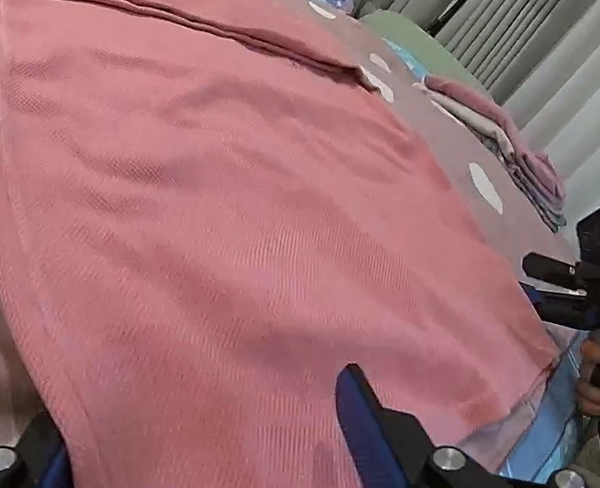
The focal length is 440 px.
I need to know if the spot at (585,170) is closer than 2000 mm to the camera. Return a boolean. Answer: True
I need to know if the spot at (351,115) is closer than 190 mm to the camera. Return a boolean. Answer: False
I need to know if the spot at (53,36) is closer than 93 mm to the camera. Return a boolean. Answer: False
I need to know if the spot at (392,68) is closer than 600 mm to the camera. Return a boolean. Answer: False
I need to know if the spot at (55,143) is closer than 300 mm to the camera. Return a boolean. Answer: True
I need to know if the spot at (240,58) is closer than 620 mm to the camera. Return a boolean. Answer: True
